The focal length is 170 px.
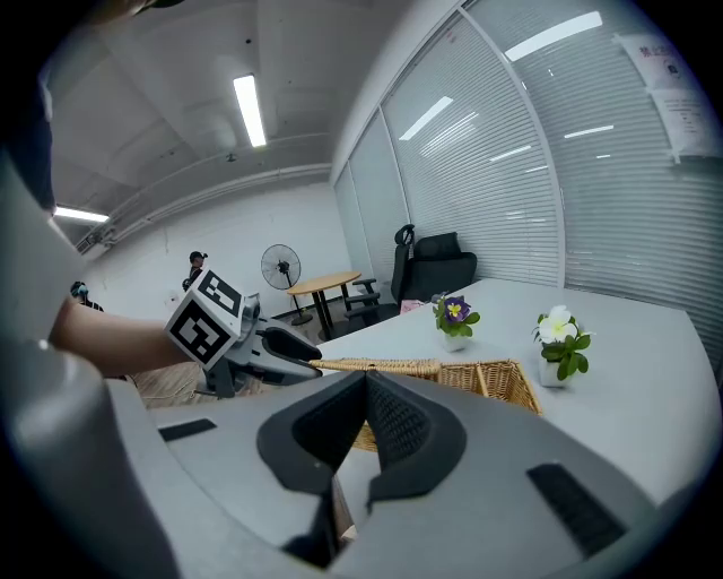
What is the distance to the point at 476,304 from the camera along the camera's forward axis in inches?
24.43

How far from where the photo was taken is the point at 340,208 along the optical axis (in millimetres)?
3150

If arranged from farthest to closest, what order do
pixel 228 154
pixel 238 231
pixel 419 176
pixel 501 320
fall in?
1. pixel 238 231
2. pixel 228 154
3. pixel 419 176
4. pixel 501 320

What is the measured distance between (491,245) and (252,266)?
367.4 centimetres

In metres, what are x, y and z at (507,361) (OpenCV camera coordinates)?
(0.232, 0.121, 0.219)

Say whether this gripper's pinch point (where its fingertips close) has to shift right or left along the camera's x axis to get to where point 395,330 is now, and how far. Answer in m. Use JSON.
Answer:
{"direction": "right", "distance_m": 0.114}

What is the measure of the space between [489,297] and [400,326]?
420 mm

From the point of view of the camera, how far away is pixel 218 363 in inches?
5.42

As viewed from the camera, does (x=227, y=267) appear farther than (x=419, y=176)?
Yes

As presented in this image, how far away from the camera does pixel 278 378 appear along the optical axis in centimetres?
18.1

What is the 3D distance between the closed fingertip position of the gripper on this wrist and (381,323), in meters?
0.57

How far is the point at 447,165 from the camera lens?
89.1 centimetres

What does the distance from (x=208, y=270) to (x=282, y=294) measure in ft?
11.31

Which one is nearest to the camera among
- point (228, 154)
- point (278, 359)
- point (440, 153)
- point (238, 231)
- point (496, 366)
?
point (278, 359)

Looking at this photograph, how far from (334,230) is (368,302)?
2616mm

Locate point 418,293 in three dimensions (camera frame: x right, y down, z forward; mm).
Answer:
(367, 43, 1156)

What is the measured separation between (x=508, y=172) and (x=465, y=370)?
933mm

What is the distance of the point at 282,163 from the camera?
2.68 meters

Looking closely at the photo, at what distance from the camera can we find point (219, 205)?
2.60m

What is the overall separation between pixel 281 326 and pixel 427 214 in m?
1.29

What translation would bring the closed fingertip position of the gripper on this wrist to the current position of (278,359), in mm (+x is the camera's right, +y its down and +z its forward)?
(-100, 35, 81)

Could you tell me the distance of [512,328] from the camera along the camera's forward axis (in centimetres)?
41.2

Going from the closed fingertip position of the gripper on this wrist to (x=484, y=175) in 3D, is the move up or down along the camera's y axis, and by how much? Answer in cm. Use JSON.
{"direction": "up", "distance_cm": 65.1}

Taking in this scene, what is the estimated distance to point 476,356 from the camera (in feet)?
1.20

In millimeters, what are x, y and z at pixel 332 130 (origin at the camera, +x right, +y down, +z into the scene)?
(-560, -2651, 2264)

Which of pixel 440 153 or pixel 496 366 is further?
pixel 440 153
